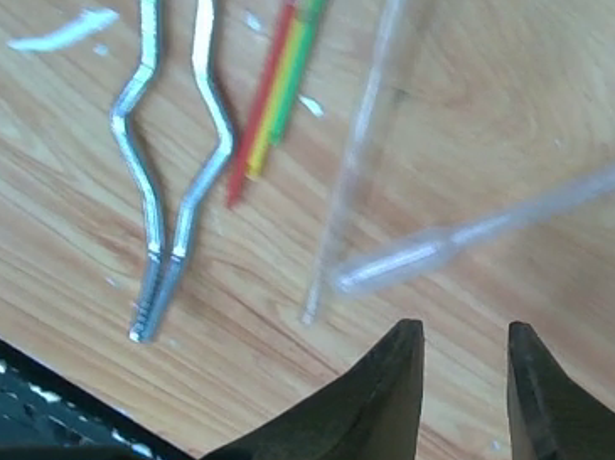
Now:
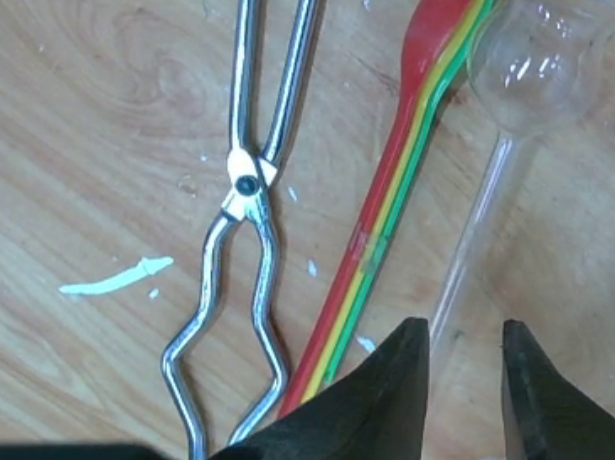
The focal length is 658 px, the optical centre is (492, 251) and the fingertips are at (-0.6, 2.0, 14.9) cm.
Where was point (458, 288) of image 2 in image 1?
[395, 43]
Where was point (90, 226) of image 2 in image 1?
out of view
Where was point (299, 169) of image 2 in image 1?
out of view
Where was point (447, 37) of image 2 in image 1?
out of view
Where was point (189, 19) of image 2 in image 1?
out of view
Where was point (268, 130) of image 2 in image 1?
out of view
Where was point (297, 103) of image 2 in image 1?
out of view
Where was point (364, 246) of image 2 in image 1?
out of view
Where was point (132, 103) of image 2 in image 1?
out of view
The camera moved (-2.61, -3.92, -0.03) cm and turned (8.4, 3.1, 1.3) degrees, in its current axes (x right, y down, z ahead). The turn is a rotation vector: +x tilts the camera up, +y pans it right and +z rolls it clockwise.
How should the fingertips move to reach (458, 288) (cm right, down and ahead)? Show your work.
Same point in image 1: (395, 43)
Lens distortion: small
With the camera's turn undone = (395, 43) rotated by (-8.4, -3.1, -1.3) degrees = (359, 146)
Shift in y = 146 - 288 = -142 px
Pixels from centre = 146 - 251 = -105 px
Depth = (focal length × move down - pixels from centre × move ahead) / shift = (658 × (-3.92) - (-105) × (-0.03)) / (-142) = (-2579.36 - 3.15) / (-142) = -2582.51 / (-142) = 18.2 cm
Right of the camera = (x - centre x) × depth / focal length = (458 - 492) × 18.2 / 658 = -0.9 cm
Down from the camera = (y - centre y) × depth / focal length = (288 - 251) × 18.2 / 658 = 1.0 cm
From the fingertips = (right, down, depth) - fingertips = (-0.9, 1.0, 18.2) - (-0.6, 2.0, 14.9) = (-0.3, -1.0, 3.3) cm
Is that point where the fingertips would close? no
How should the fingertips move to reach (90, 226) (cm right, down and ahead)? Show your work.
Same point in image 1: out of view, so can't triangulate
Depth by eye ≈ 17.8 cm
Right of the camera = (x - centre x) × depth / focal length = (90 - 492) × 17.8 / 658 = -10.9 cm
Down from the camera = (y - centre y) × depth / focal length = (226 - 251) × 17.8 / 658 = -0.7 cm
From the fingertips = (right, down, depth) - fingertips = (-10.9, -0.7, 17.8) - (-0.6, 2.0, 14.9) = (-10.3, -2.7, 2.9) cm
Is that point where the fingertips would close? no
